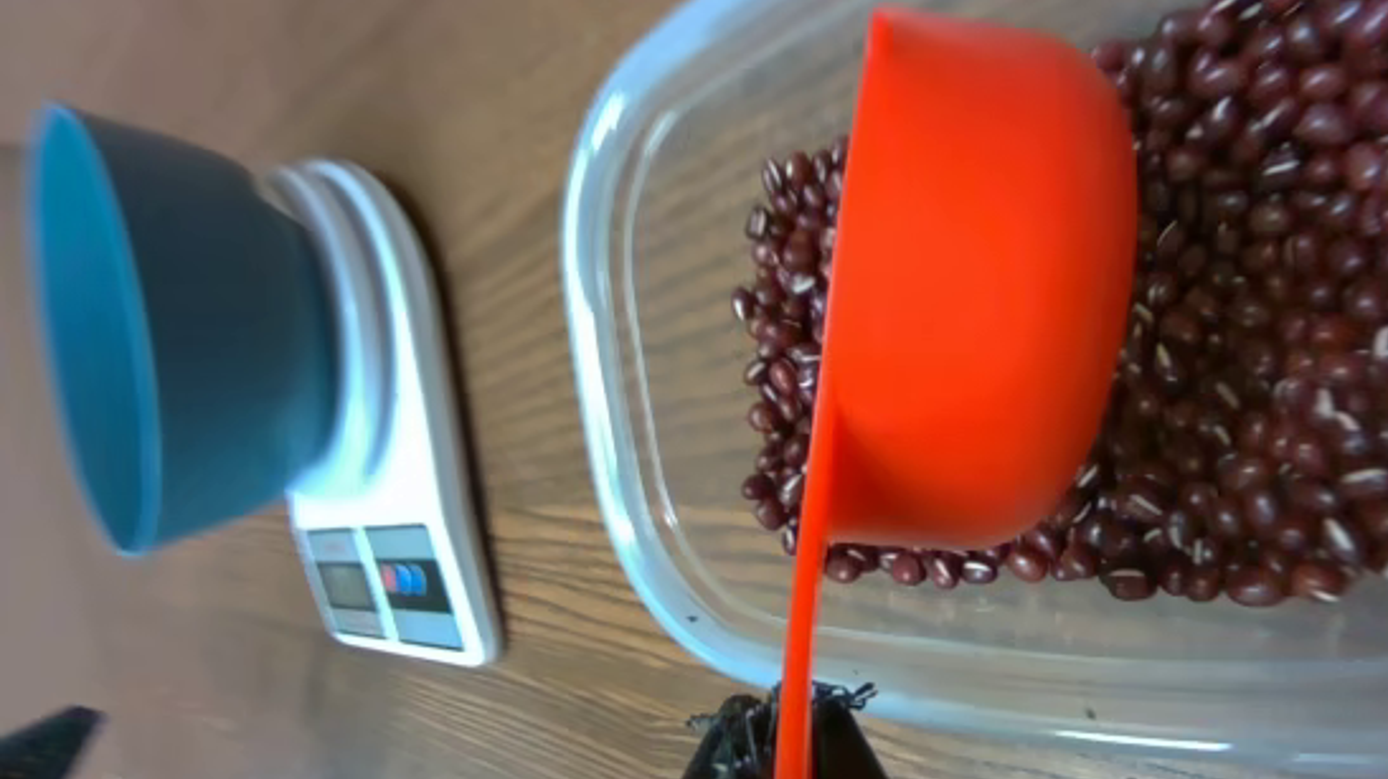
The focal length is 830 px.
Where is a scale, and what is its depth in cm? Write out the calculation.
Location: (381, 498)
Endpoints: (320, 161), (409, 656)
Size in the image = √((409 − 320)² + (656 − 161)²) = 503 px
True size ≈ 21.5 cm
Distance = focal length × true size ÷ size in the image = 830 × 21.5 ÷ 503 = 35.5 cm
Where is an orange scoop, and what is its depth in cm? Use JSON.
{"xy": [990, 204], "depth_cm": 9.4}
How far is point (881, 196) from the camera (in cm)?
9.4
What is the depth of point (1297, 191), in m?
0.126
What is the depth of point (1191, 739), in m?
0.168
